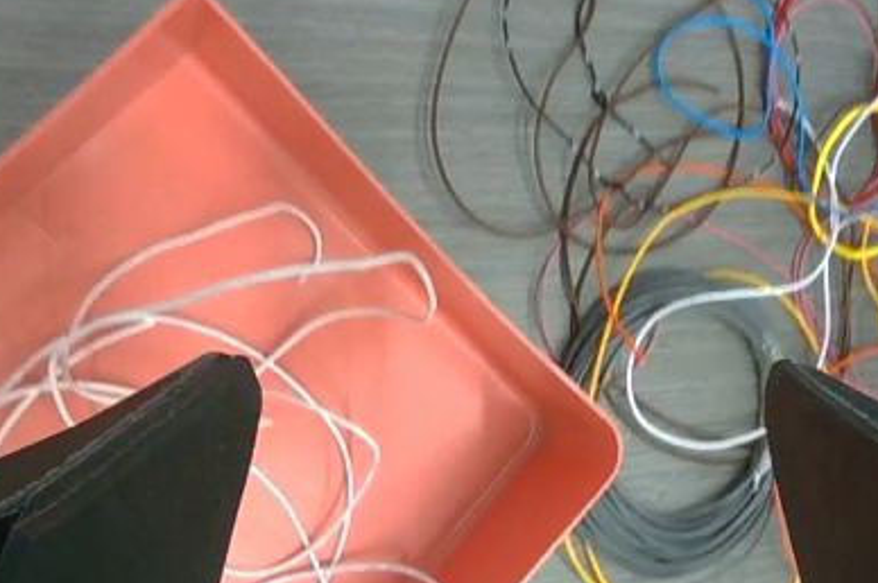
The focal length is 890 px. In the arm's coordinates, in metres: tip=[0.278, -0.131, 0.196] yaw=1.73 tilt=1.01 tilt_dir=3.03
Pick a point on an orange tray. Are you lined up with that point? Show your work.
Orange tray: at (188, 134)
Spot straight below the gripper: (311, 356)
Error right in the picture: about -0.044 m
Error up in the picture: about 0.075 m
Picture right, in the arm's axes = (cos(yaw), sin(yaw)) = (cos(1.73), sin(1.73)) = (-0.159, 0.987)
Picture up, in the arm's axes = (-sin(yaw), cos(yaw)) = (-0.987, -0.159)
Move = error right * picture right + error up * picture up = -0.044 * (-0.159, 0.987) + 0.075 * (-0.987, -0.159) = (-0.067, -0.055) m
Target = tip + move = (0.278, -0.131) + (-0.067, -0.055) = (0.211, -0.186) m
Length of the move = sqrt((-0.067)^2 + (-0.055)^2) = 0.087 m
Lined up (within 0.02 m)? 0.087 >= 0.02, so no
